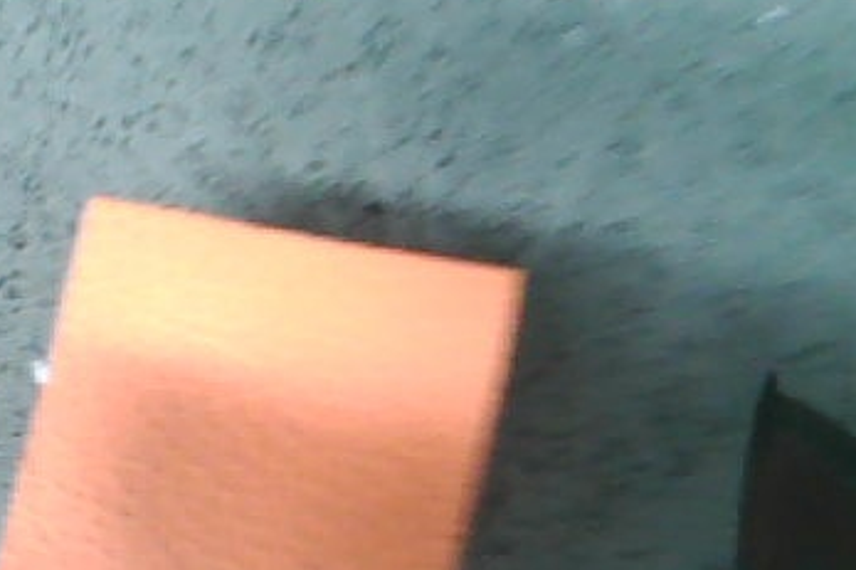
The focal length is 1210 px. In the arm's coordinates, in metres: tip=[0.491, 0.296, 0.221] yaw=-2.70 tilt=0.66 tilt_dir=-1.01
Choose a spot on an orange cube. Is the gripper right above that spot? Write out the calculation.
Orange cube: at (260, 447)
Spot straight below the gripper: (375, 514)
Offset right in the image ≈ -0.015 m
Offset up in the image ≈ 0.009 m
Image right, in the arm's axes = (cos(yaw), sin(yaw)) = (cos(-2.70), sin(-2.70)) = (-0.904, -0.427)
Image up, in the arm's axes = (-sin(yaw), cos(yaw)) = (0.427, -0.904)
Move = offset right × image right + offset up × image up = -0.015 × (-0.904, -0.427) + 0.009 × (0.427, -0.904) = (0.017, -0.002) m
New position = tip + move = (0.491, 0.296) + (0.017, -0.002) = (0.508, 0.294) m
Distance to move = √(0.017² + (-0.002)²) = 0.017 m
Lined up (within 0.02 m)? 0.017 < 0.02, so yes
